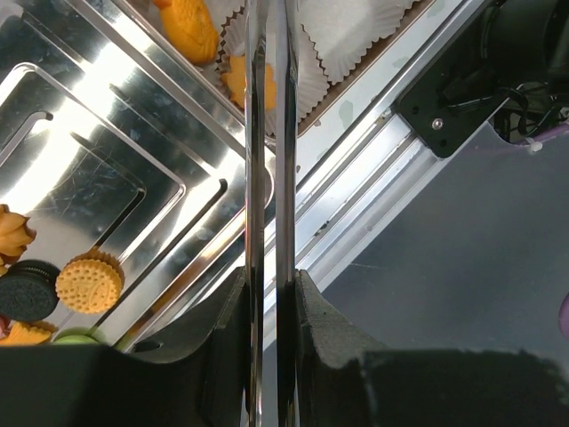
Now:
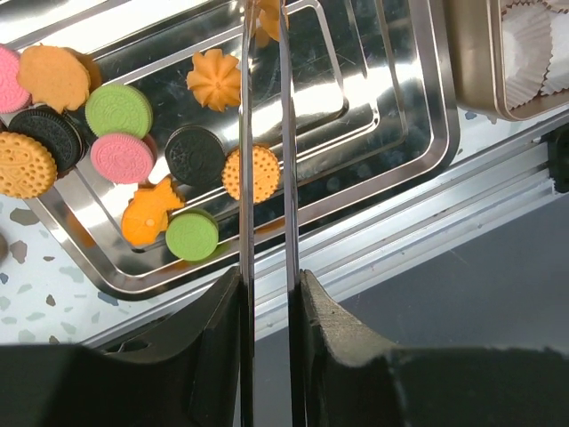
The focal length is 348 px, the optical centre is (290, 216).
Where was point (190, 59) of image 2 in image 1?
out of view
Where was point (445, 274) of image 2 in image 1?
[363, 285]
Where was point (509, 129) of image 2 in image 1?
[342, 122]
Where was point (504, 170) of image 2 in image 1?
[365, 161]
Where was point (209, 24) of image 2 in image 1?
out of view
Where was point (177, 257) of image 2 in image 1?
hidden
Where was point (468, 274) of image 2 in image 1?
[390, 275]
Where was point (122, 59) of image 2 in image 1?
out of view
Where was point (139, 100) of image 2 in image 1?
out of view
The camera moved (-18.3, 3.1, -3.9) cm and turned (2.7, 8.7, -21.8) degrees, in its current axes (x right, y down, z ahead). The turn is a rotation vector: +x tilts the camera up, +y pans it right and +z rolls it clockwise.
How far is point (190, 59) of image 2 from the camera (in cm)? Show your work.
In image 1: out of view, so can't triangulate
Depth by eye ≈ 25.1 cm
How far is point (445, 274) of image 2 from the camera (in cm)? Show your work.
In image 1: (363, 285)
Lens distortion: small
Corrected for the turn = (363, 285) rotated by (-2.7, -8.7, 21.8) degrees = (277, 313)
Disparity in x = 277 - 445 = -168 px
Pixels from centre = 277 - 290 = -13 px
Depth = (focal length · move right - pixels from centre · move ahead) / disparity = (348 · (-18.3) - (-13) · (-3.9)) / (-168) = (-6368.4 - 50.7) / (-168) = -6419.1 / (-168) = 38.2 cm
